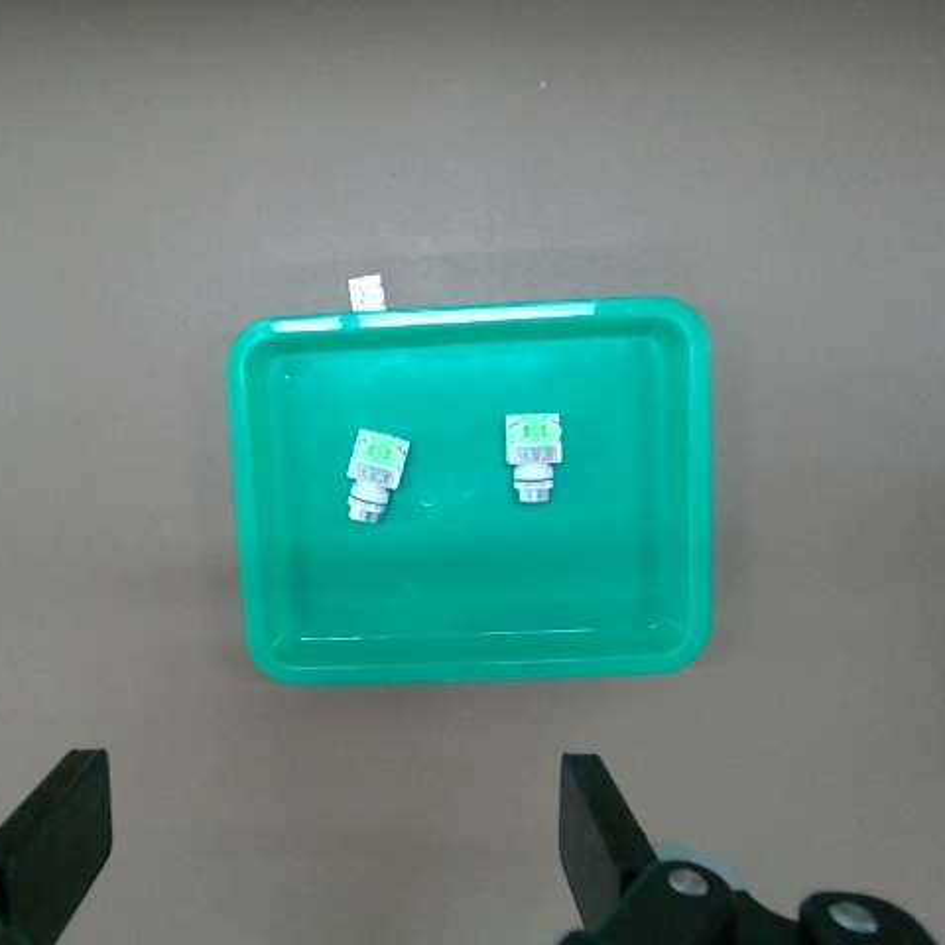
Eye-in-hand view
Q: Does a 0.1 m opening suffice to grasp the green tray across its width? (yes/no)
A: No.
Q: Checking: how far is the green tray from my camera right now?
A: About 0.565 m.
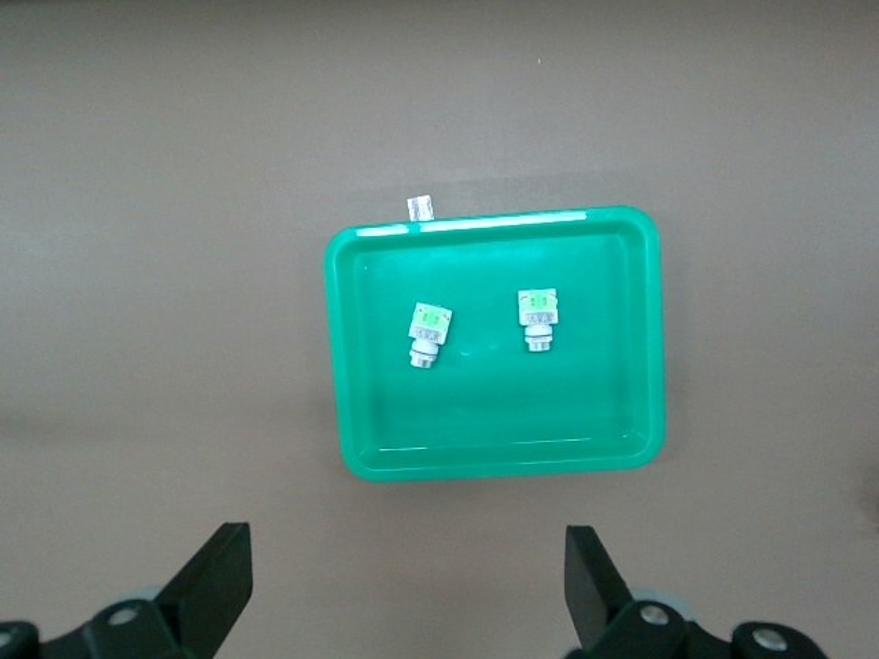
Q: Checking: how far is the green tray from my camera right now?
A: About 0.565 m.
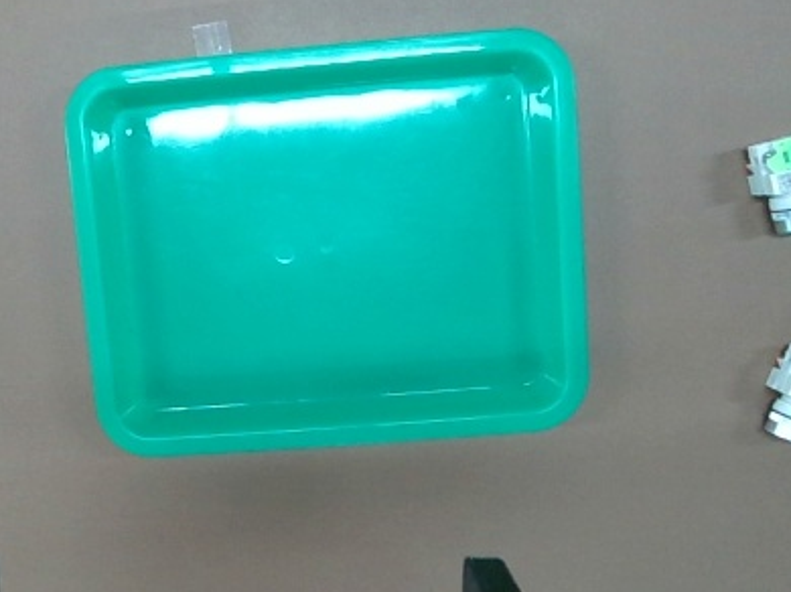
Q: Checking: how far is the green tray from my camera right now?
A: About 0.539 m.
